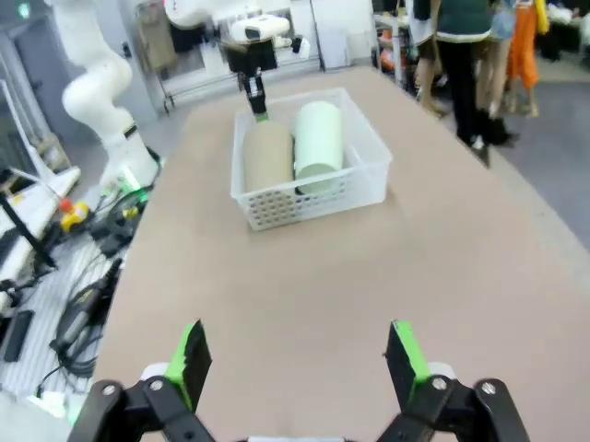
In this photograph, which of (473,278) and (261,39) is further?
(261,39)

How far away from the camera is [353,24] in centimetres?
339.3

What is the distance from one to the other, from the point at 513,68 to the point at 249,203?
106.82 inches

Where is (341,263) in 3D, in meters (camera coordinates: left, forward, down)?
(-0.053, 0.397, 0.037)

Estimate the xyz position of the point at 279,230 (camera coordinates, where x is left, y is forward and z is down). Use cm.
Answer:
(2.4, 46.2, -0.3)

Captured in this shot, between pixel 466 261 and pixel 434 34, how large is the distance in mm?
1724

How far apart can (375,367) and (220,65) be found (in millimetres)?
4071

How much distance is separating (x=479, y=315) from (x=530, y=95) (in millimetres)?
2762

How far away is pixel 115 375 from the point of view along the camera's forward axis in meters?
0.329

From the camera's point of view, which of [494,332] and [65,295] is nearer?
[494,332]

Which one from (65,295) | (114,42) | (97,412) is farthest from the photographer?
(114,42)

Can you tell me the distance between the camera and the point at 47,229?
857 millimetres

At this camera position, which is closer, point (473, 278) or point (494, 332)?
point (494, 332)

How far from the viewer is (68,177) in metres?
1.054

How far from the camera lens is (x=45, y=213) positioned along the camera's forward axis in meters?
0.885

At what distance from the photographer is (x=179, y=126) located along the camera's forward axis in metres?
3.122

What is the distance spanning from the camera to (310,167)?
42.3 cm

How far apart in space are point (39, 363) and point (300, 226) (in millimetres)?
631

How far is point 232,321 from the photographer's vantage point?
1.195 ft

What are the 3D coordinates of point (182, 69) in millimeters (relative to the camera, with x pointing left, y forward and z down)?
(1393, 3545, -1976)

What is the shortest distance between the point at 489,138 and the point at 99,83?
2241 millimetres

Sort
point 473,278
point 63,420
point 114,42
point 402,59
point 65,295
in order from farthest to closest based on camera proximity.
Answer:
point 114,42, point 402,59, point 65,295, point 63,420, point 473,278

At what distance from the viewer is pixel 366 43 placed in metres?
3.574
